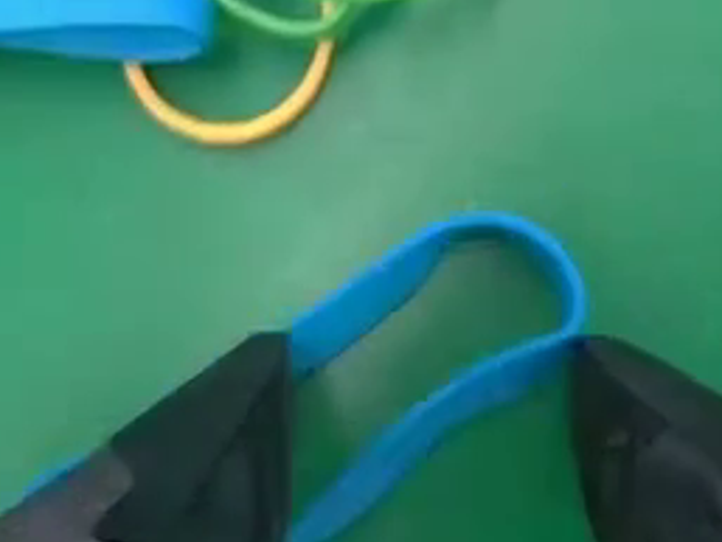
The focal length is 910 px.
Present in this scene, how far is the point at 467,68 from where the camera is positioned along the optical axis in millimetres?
113

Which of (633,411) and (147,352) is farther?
(147,352)

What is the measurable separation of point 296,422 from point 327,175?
0.030m

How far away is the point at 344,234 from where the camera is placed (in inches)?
4.40

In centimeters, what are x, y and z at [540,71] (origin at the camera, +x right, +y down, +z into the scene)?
(2.2, -2.5, 11.2)

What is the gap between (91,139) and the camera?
0.116 m

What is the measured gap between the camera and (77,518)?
6.4cm

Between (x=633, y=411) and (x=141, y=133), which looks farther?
(x=141, y=133)

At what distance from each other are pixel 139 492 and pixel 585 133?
0.070 metres

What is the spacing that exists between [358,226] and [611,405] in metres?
0.037

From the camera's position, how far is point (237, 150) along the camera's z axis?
0.373 feet

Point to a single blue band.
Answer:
(439, 313)

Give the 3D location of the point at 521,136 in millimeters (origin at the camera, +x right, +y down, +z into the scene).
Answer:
(20, -17, 111)

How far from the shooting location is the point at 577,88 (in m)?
0.111

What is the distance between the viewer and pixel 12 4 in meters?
0.103

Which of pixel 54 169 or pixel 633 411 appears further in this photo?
pixel 54 169

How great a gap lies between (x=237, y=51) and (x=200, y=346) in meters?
0.037

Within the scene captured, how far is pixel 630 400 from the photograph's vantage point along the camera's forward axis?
88 mm
